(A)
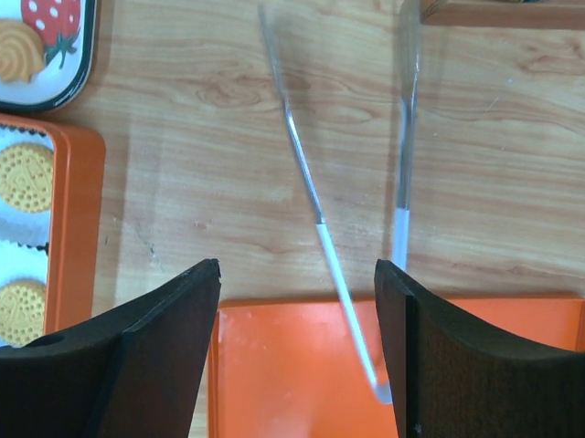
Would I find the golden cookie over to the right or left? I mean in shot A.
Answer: left
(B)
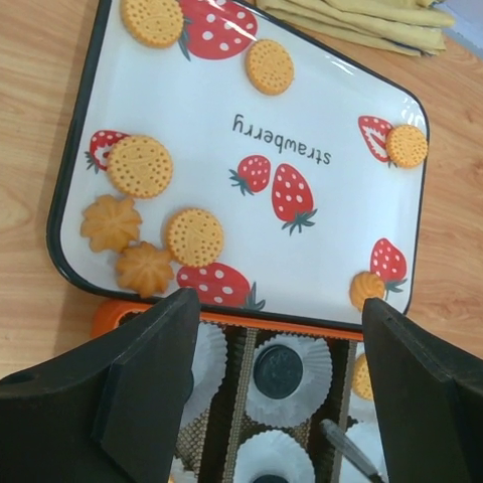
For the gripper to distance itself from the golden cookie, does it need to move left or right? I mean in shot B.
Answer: right
